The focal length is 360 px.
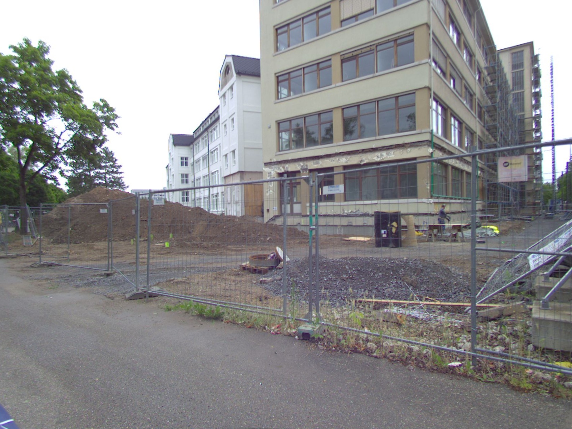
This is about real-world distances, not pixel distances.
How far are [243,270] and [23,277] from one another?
6099mm

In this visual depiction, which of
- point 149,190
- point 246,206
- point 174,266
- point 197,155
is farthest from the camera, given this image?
point 197,155

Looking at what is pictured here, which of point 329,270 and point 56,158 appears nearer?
point 329,270

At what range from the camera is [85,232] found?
20107mm

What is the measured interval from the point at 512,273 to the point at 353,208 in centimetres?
1835

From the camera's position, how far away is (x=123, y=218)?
20636 millimetres

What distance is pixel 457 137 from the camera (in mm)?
31416

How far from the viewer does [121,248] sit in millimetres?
15973

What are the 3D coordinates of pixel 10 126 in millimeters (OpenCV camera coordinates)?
(-15517, -4838, 18985)

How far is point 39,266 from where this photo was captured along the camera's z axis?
1083cm

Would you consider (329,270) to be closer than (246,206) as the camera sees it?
Yes

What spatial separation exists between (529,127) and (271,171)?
183 ft

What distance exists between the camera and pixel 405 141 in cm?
2350

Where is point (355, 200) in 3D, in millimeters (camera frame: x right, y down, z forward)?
(4916, -976, 25852)

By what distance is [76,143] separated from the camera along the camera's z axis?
1910 centimetres

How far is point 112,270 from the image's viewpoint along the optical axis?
9.60 m

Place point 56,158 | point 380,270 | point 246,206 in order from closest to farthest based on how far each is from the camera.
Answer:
1. point 380,270
2. point 56,158
3. point 246,206

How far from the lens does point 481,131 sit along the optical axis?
40766mm

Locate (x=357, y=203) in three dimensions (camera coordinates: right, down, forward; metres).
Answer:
(4.98, -0.73, 25.48)

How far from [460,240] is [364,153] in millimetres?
10453

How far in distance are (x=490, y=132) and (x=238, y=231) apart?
37635 millimetres

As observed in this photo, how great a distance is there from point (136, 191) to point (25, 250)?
1348 cm

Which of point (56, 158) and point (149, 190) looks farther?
point (56, 158)
